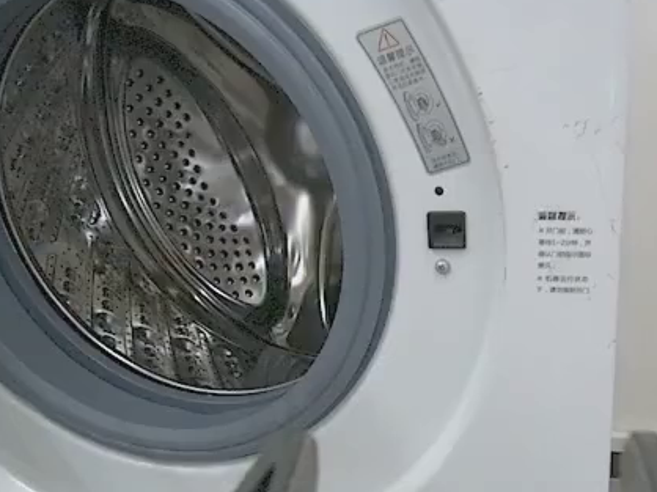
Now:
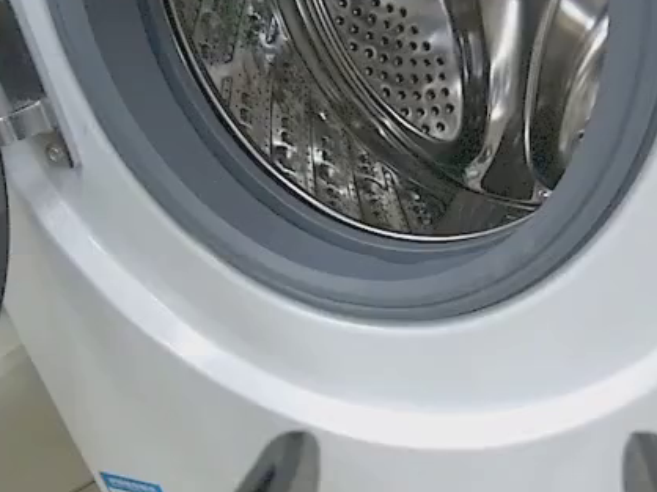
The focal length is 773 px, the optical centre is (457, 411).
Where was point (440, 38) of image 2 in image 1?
[246, 221]
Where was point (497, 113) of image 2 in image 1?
[298, 280]
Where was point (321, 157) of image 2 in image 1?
[139, 321]
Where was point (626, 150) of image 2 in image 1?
[364, 330]
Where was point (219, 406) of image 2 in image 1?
out of view
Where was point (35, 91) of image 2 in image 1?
out of view
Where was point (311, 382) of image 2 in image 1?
out of view
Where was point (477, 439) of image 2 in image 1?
out of view
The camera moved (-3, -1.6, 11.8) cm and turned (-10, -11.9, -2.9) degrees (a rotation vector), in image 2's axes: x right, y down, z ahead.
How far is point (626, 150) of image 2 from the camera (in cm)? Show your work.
In image 1: (364, 330)
Lens distortion: small
Corrected for the turn = (364, 330) rotated by (10, 11.9, 2.9) degrees = (533, 189)
Parallax in x = 533 - 626 = -93 px
Pixels from centre = 533 - 457 = 76 px
Depth = (focal length * move right - pixels from centre * move ahead) / parallax = (773 * (-3) - 76 * 11.8) / (-93) = (-2319 - 896.8) / (-93) = -3215.8 / (-93) = 34.6 cm
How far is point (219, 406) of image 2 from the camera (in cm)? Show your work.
In image 1: out of view, so can't triangulate
Depth by eye ~ 53.6 cm
